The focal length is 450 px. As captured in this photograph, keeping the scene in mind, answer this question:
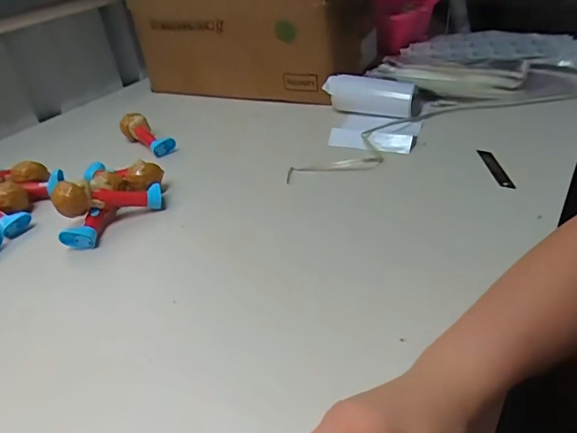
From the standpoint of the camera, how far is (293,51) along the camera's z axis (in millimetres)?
763

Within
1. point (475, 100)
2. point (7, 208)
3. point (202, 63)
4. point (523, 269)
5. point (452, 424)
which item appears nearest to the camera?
point (452, 424)

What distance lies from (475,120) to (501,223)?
0.627 ft

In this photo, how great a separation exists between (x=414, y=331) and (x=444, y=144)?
34.3 centimetres

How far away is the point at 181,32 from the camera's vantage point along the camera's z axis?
845 mm

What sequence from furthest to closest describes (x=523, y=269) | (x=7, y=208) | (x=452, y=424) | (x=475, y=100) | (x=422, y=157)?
(x=475, y=100), (x=422, y=157), (x=7, y=208), (x=523, y=269), (x=452, y=424)

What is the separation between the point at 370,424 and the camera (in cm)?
24.6

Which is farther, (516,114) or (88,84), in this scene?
(88,84)

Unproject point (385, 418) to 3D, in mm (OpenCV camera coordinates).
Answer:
(54, 112, 248)

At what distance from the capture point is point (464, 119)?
757 mm

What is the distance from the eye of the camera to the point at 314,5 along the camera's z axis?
66.1 cm

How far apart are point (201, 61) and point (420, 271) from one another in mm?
575

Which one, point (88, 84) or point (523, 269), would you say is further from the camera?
point (88, 84)

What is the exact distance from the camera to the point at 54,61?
0.830 metres

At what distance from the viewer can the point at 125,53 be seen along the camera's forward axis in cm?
99.7

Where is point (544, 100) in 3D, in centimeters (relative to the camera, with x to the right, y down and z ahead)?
(44.2, -20.0, 77.5)

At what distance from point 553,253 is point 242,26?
25.01 inches

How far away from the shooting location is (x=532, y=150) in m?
0.819

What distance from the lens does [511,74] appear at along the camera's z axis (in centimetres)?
81.0

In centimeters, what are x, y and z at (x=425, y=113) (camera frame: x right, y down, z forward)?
(22.9, -17.2, 75.0)

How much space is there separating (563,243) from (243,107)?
695 millimetres

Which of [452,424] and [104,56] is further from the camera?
[104,56]

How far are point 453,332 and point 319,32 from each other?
53.0 centimetres
